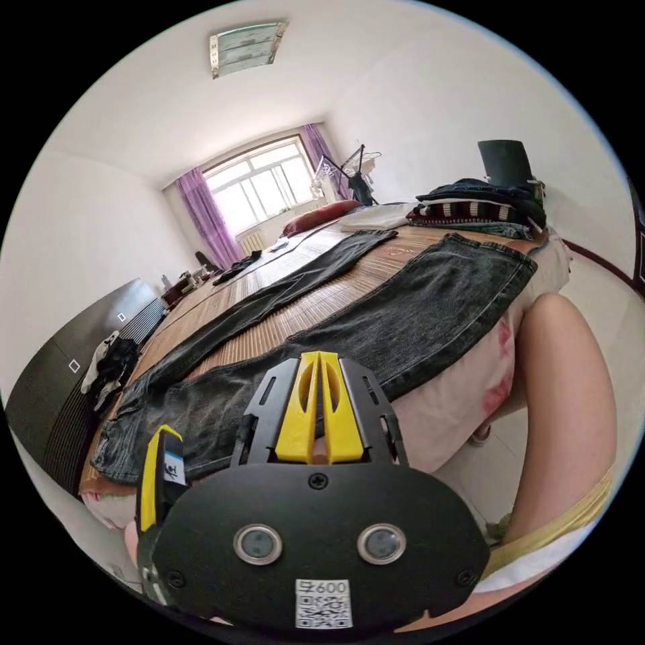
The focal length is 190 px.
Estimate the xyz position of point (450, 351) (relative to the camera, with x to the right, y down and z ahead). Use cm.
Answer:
(15.5, 2.5, 19.8)

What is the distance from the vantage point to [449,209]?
1.367 ft

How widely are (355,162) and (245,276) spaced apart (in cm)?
298.2

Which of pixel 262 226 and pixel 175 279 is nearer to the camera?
pixel 175 279

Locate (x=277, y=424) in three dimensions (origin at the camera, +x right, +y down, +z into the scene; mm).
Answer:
(-18, 37, 67)

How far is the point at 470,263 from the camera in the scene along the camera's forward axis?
26.3 centimetres

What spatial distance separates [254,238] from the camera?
12.220 feet

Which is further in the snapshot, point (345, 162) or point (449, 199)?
point (345, 162)

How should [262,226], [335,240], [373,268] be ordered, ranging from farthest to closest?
[262,226]
[335,240]
[373,268]

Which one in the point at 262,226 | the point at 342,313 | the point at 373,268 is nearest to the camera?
the point at 342,313

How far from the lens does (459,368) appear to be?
19.8cm

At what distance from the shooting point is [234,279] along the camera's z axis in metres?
1.082

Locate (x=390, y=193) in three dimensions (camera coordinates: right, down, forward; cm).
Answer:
(120.1, -241.5, 271.5)

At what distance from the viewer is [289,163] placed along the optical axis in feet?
10.632

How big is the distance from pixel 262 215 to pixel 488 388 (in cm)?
464.0

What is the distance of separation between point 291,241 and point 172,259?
2.656 m

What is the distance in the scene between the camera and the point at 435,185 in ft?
6.201

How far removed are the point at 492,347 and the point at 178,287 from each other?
2.741 m

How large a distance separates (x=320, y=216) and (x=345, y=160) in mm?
2898

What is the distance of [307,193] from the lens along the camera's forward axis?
145.70 inches

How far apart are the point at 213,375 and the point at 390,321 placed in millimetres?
339

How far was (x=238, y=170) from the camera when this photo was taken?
9.747 ft

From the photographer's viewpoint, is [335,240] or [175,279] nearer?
[335,240]
